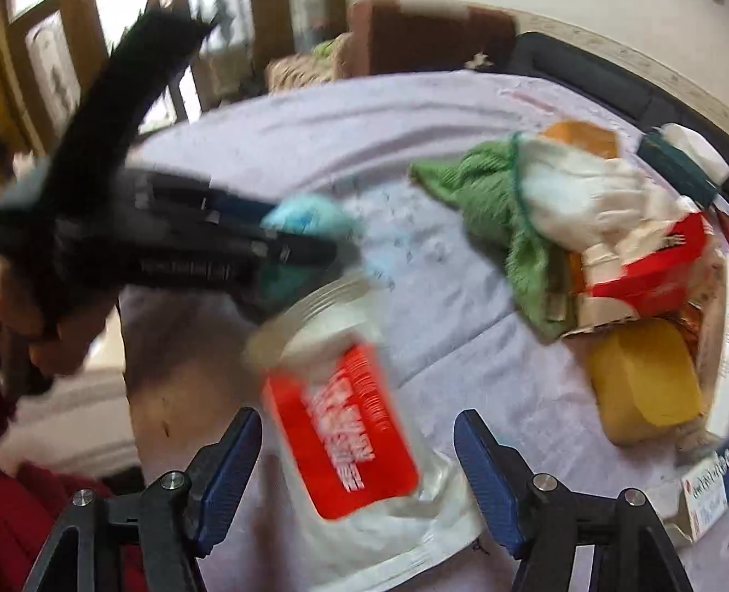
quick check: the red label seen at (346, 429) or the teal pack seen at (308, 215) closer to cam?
the red label
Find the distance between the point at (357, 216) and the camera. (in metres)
0.230 m
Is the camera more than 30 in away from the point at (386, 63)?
yep
